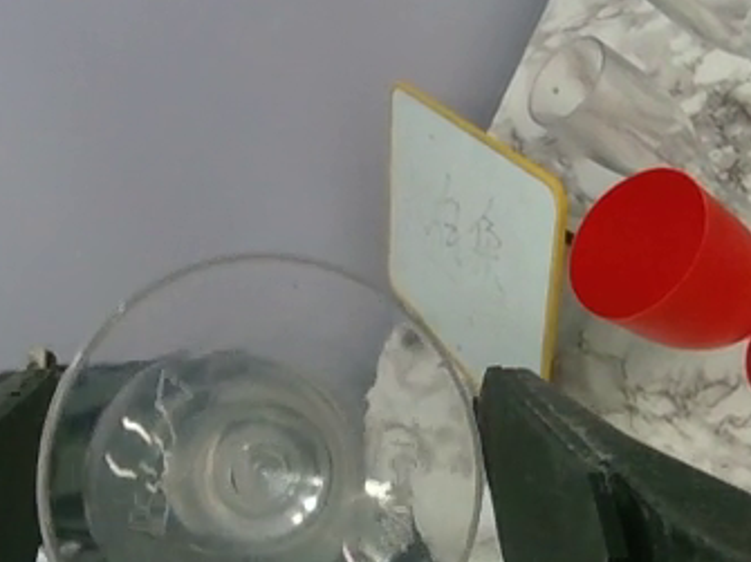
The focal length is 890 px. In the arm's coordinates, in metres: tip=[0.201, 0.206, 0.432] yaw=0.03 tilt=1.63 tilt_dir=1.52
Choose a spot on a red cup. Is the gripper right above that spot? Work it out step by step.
Red cup: at (669, 265)
Where the gripper would land: right of the image
Offset right in the image ≈ -0.038 m
Offset up in the image ≈ 0.216 m
Image right, in the arm's axes = (cos(yaw), sin(yaw)) = (cos(0.03), sin(0.03)) = (1.000, 0.030)
Image up, in the arm's axes = (-sin(yaw), cos(yaw)) = (-0.030, 1.000)
Move = offset right × image right + offset up × image up = -0.038 × (1.000, 0.030) + 0.216 × (-0.030, 1.000) = (-0.044, 0.215) m
New position = tip + move = (0.201, 0.206) + (-0.044, 0.215) = (0.157, 0.421) m
Length of the move = √((-0.044)² + 0.215²) = 0.219 m
Lined up (within 0.02 m)? 0.219 ≥ 0.02, so no
